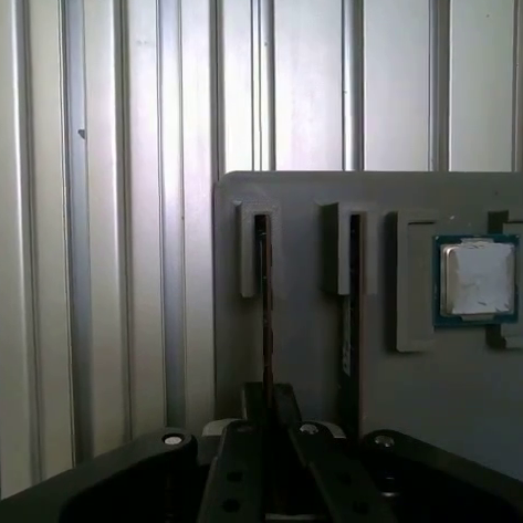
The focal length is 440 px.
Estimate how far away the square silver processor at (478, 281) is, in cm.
18.1
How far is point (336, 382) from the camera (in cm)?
18.6
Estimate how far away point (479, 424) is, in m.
0.191
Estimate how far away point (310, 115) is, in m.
0.188
